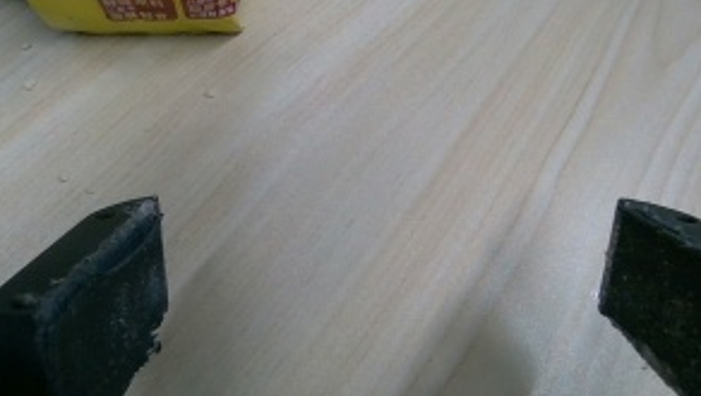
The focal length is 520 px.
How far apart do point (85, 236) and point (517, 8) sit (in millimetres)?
139

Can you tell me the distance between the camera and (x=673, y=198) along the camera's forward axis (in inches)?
5.34

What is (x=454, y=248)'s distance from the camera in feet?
0.39

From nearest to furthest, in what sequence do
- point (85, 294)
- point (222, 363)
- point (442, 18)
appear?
point (85, 294) → point (222, 363) → point (442, 18)

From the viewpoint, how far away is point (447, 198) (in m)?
0.13

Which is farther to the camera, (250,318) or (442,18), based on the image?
(442,18)

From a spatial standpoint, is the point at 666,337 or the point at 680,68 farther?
the point at 680,68

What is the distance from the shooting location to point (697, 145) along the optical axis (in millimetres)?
145

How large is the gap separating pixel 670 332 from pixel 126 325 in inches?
3.14

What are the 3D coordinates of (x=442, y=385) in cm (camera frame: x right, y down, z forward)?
(1.9, 3.8, 10.6)

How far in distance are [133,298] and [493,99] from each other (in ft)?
0.34

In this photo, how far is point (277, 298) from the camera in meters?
0.11

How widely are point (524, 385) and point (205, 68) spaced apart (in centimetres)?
10.5

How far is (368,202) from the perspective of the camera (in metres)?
0.12

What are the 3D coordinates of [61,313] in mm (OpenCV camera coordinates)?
(-34, 13, 60)

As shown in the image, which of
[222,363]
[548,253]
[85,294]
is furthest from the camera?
[548,253]

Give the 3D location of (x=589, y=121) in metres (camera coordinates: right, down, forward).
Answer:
(0.065, -0.021, 0.143)

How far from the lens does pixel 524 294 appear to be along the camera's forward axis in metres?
0.12

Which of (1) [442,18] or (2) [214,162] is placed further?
(1) [442,18]

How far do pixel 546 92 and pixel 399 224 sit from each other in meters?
0.06

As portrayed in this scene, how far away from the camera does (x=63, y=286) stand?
2.43 inches

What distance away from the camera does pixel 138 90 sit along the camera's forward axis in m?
0.13

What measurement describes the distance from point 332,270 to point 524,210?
0.164 feet
